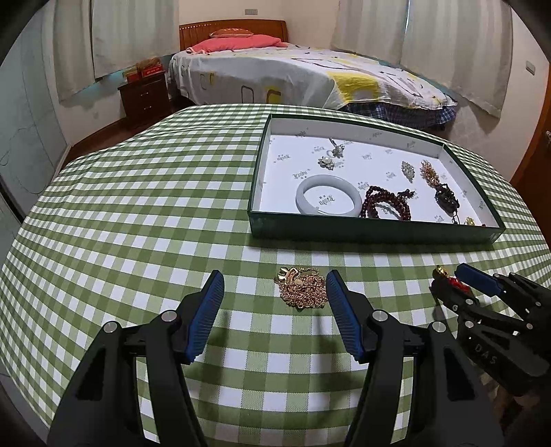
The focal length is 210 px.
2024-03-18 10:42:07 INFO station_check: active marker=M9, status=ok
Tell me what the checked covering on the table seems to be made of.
Fabric or cloth
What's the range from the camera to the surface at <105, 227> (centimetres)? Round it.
19 centimeters.
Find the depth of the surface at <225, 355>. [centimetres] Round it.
12 centimeters.
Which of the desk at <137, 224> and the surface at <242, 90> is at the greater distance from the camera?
The surface at <242, 90>.
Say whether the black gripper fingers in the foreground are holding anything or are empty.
The gripper fingers in the foreground are open and empty.
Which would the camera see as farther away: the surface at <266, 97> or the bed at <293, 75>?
The surface at <266, 97>.
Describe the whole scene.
A table with a green and white checked cloth holds a white tray with a dark rim and several small, jewelry-like items. Another small item lies on the cloth near black gripper fingers, and a second black gripper is at the right. A bed and pale curtains are in the background.
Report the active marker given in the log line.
M9
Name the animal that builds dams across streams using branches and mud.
The beaver
